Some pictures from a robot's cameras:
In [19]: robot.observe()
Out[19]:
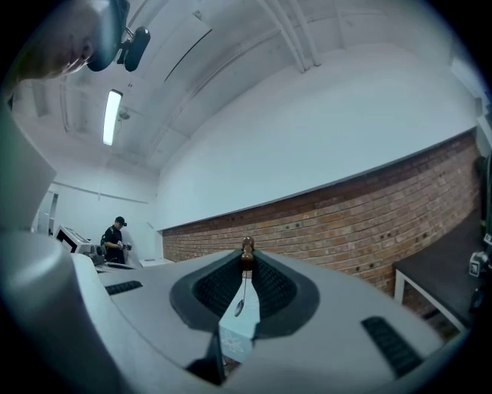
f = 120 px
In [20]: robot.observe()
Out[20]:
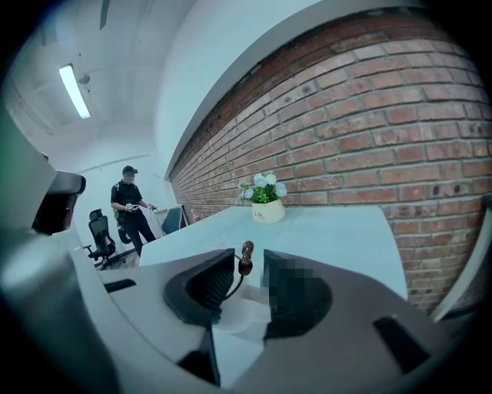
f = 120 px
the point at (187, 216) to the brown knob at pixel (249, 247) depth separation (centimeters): 192.7
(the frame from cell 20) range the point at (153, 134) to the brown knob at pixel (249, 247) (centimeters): 365.9
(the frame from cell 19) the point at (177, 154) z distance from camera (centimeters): 226.4
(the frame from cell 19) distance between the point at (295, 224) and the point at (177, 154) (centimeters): 263.0
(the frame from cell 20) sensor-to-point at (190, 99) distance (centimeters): 61.4
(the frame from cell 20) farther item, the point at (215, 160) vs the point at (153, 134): point at (153, 134)
